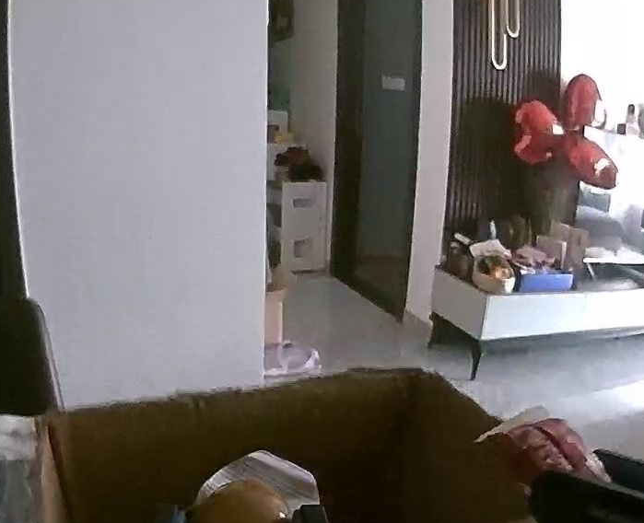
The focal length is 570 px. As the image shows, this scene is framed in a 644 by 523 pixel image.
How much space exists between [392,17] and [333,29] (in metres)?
0.569

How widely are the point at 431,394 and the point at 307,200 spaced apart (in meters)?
3.266

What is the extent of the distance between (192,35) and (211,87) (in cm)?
13.4

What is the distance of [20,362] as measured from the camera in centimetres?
56.1

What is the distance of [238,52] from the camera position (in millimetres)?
1264

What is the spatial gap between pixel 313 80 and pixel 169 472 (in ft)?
12.076

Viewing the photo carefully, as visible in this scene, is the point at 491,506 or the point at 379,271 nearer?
the point at 491,506

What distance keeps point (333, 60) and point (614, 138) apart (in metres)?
1.726

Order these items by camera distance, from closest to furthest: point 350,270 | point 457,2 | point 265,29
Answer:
point 265,29 → point 457,2 → point 350,270

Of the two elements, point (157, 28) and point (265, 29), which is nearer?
point (157, 28)

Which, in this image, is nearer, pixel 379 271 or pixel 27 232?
pixel 27 232

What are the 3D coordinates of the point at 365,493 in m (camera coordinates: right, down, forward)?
(0.031, 0.150, 0.350)

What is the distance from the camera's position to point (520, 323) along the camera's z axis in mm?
2301

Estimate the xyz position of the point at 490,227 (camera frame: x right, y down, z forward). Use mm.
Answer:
(763, -173, 2498)

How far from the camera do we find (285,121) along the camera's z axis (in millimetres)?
4065

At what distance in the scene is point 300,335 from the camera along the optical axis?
2.664 metres

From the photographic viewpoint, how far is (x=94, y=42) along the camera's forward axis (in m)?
1.120

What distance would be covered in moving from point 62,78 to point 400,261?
2183 millimetres

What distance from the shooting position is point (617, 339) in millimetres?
2921

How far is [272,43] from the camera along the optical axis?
4110mm

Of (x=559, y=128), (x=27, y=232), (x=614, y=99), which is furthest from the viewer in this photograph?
(x=614, y=99)

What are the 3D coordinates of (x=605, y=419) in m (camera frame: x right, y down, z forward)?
(1.200, 0.585, 2.083)

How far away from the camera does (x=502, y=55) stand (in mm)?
2348
